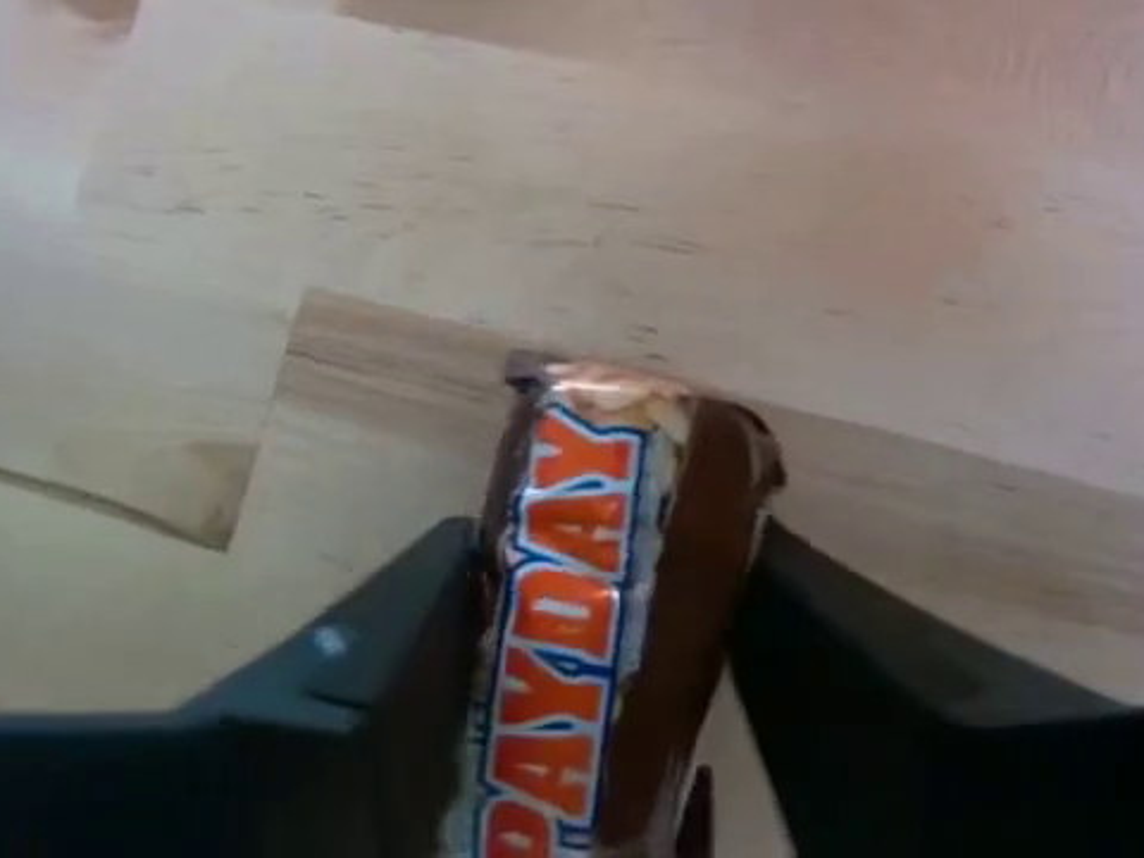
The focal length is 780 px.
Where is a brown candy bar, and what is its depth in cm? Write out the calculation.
Pixel: (635, 475)
Opposite edges: (487, 603), (720, 643)
Apparent size = √((720 − 487)² + (643 − 603)²) = 236 px
Actual size ≈ 2.7 cm
Depth = focal length × actual size / apparent size = 780 × 2.7 / 236 = 8.9 cm
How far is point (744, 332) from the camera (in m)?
0.11
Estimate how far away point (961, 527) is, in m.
0.11
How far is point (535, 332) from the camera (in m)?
0.12
